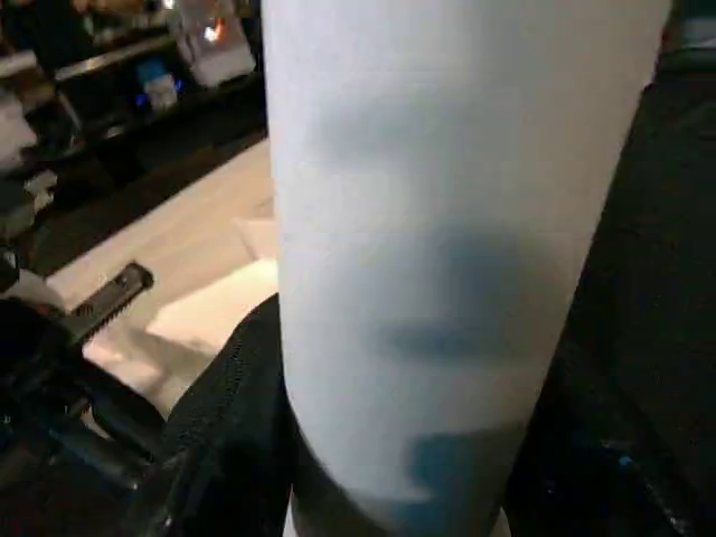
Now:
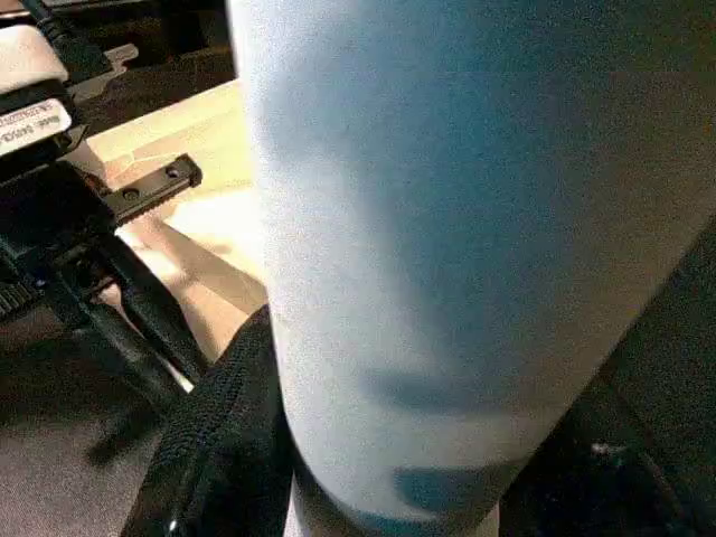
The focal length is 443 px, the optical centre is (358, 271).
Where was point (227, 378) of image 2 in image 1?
on the gripper
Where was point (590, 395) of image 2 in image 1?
on the gripper
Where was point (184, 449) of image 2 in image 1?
on the gripper
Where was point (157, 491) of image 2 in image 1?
on the gripper
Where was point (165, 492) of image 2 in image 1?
on the gripper
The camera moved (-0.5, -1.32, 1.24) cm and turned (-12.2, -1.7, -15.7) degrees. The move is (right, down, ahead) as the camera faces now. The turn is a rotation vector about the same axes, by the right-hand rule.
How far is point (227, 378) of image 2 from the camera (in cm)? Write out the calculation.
Same point in image 1: it moves with the camera, so can't triangulate
Depth by eye ≈ 7.8 cm
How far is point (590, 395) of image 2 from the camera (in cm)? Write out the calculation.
Same point in image 1: it moves with the camera, so can't triangulate
Depth by eye ≈ 7.6 cm
